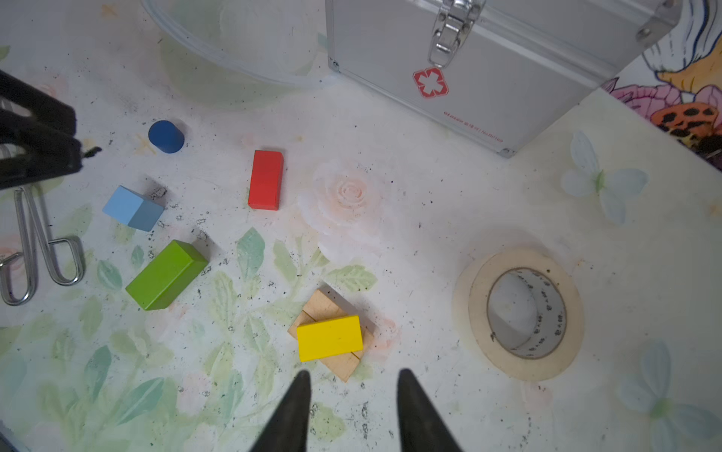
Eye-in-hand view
The camera is separated from the red bar at x=264, y=195 by 27.5 cm.
The real width of the red bar at x=264, y=195 is roughly 3.2 cm.
As the crow flies, the red bar at x=264, y=195 to the yellow bar at x=329, y=338 is 15.5 cm.
The distance from the camera to the light blue cube at x=131, y=208 is 25.1 cm.
